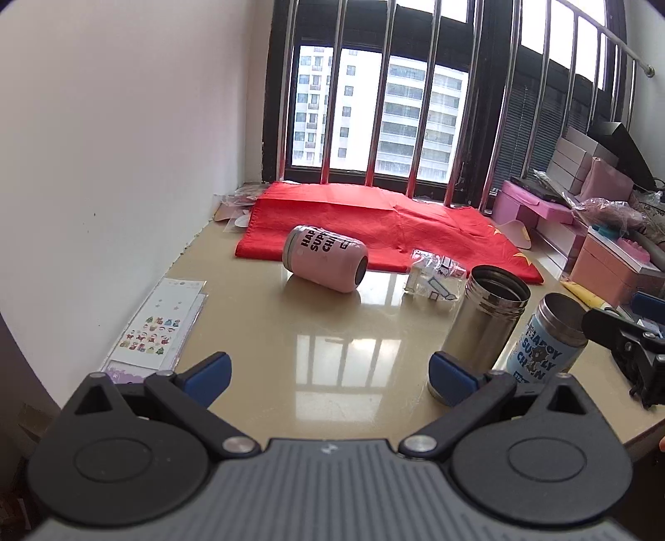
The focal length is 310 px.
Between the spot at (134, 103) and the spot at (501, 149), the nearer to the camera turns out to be the spot at (134, 103).
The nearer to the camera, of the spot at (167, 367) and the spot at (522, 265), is the spot at (167, 367).
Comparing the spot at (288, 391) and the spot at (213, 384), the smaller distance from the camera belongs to the spot at (213, 384).
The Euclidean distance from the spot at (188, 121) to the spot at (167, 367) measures 0.430 m.
